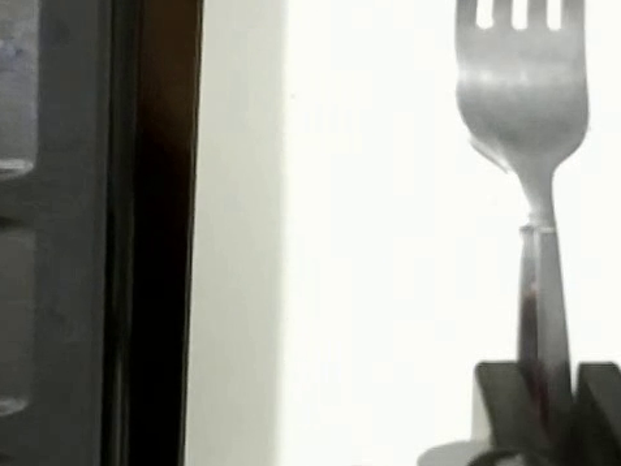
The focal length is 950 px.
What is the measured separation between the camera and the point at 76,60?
8.31 inches

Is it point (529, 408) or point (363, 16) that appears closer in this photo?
point (529, 408)

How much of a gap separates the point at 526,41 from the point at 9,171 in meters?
0.110

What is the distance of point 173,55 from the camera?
247 millimetres

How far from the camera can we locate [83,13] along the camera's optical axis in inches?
8.33

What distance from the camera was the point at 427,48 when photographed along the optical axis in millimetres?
253

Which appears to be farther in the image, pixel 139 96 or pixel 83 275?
pixel 139 96

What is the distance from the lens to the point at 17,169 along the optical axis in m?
0.210

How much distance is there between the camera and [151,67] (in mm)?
246

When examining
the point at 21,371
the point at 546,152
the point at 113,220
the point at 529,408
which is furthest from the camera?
the point at 113,220

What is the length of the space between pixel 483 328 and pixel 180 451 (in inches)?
3.38

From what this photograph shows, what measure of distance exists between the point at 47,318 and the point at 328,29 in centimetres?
10.2

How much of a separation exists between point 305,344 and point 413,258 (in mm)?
36

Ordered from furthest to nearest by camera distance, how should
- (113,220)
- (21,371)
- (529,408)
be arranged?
(113,220) > (21,371) > (529,408)

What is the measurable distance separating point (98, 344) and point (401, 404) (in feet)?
0.275

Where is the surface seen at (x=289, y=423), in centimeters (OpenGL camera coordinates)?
(-0.5, -5.0, -24.8)

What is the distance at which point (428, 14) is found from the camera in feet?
0.829

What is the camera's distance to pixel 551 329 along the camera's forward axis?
0.551ft

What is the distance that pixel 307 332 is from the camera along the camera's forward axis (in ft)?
0.817

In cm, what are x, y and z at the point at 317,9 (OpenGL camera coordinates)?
(0.2, 5.7, -25.0)

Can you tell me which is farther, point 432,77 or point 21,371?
point 432,77

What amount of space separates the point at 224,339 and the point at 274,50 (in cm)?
7.5

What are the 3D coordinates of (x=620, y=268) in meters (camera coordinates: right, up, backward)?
(0.085, -0.010, -0.256)
